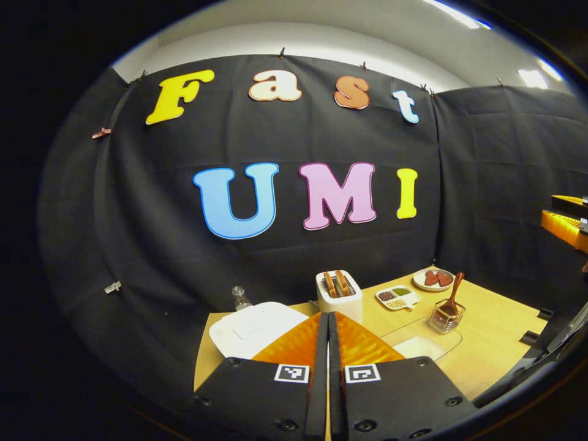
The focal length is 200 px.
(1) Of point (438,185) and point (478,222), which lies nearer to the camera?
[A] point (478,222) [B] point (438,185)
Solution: [A] point (478,222)
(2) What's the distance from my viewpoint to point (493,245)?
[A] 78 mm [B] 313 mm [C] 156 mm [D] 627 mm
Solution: [D] 627 mm
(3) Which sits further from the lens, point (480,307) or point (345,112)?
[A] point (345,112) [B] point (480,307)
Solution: [A] point (345,112)
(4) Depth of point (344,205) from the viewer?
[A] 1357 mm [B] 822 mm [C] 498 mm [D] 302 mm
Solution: [B] 822 mm
